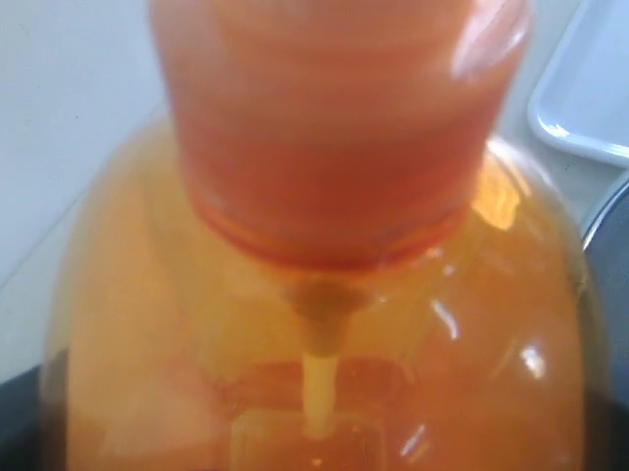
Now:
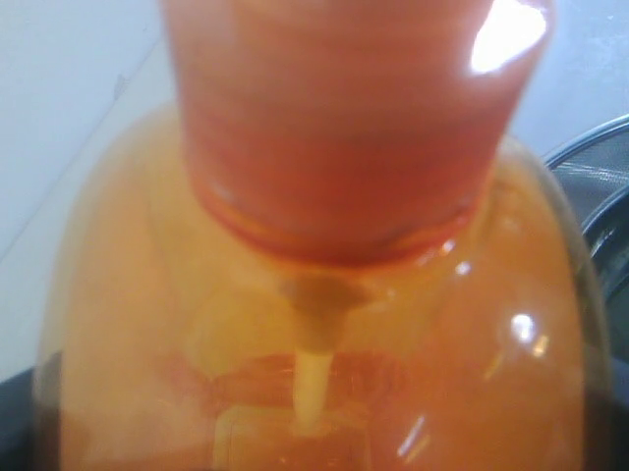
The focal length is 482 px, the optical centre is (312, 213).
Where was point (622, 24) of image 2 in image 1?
out of view
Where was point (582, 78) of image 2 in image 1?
out of view
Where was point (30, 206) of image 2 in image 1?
[116, 141]
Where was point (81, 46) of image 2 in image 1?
out of view
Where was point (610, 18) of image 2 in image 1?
out of view
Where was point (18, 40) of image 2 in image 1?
out of view
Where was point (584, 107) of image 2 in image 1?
out of view
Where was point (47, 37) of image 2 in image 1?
out of view
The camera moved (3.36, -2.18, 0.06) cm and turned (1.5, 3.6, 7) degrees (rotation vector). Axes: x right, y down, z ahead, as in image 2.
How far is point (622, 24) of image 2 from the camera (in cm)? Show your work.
In image 1: out of view, so can't triangulate
Depth ≈ 30.5 cm
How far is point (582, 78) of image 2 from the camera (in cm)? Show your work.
In image 1: out of view, so can't triangulate
Depth ≈ 29.5 cm
